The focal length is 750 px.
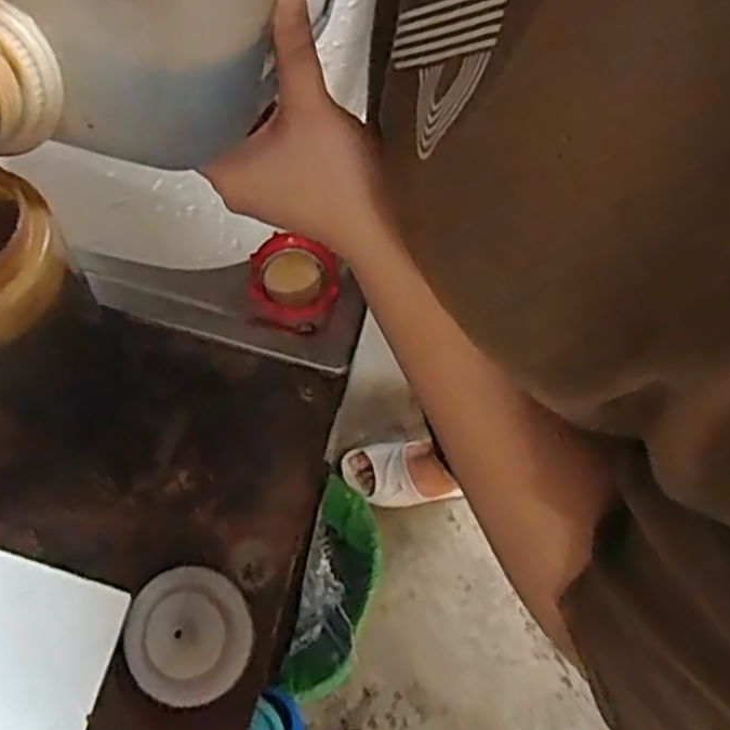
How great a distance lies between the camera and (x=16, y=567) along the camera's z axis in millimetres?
389

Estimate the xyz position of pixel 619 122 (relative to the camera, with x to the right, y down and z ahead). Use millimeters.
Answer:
(65, -62, 195)

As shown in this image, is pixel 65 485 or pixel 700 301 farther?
pixel 65 485

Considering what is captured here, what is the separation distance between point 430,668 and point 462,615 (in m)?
0.10

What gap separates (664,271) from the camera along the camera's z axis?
190 millimetres

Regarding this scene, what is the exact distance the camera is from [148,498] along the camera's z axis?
0.44 m

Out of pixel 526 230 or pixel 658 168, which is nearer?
pixel 658 168

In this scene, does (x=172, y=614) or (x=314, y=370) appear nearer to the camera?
(x=172, y=614)

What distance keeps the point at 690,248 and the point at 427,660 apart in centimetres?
123.1

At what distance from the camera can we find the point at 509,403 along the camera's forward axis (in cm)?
34.0

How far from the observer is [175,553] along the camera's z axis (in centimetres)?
42.6

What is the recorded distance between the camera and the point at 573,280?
8.51 inches

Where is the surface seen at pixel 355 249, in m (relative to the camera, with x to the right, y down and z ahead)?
(-0.005, -0.054, 0.350)

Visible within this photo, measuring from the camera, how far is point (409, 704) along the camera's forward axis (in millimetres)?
1276

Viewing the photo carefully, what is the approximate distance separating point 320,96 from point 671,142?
0.560ft

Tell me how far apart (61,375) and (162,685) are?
0.19m

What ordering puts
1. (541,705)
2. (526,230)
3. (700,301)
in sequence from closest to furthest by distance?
(700,301) < (526,230) < (541,705)

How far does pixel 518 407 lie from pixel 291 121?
0.523ft

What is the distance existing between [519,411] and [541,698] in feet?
3.67

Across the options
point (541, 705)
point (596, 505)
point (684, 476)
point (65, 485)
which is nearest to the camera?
point (684, 476)

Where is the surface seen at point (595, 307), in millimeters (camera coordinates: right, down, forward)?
(61, -16, 210)

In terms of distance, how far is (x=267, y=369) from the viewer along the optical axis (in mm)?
469

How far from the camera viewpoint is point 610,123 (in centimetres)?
19.7
